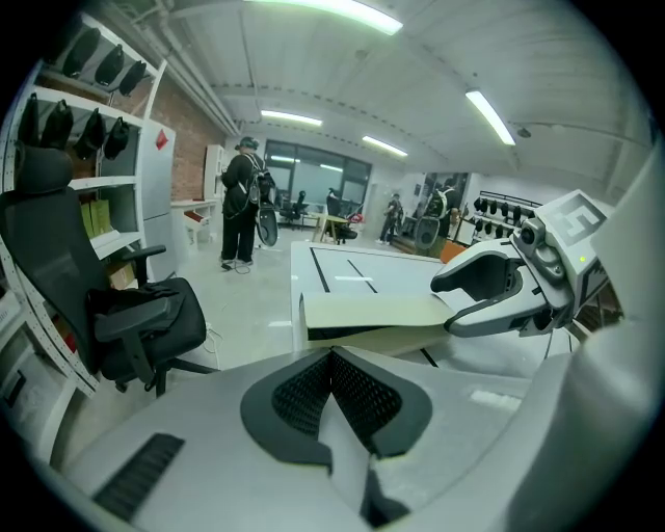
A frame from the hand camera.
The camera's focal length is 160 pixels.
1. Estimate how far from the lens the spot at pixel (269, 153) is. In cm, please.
368.6 cm
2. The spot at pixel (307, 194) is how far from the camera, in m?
4.444 m
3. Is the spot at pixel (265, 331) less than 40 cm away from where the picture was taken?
No
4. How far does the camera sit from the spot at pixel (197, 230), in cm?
163.6 cm
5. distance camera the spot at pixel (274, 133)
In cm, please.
341.6 cm
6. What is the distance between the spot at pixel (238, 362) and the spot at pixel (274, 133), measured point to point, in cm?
510.7 cm
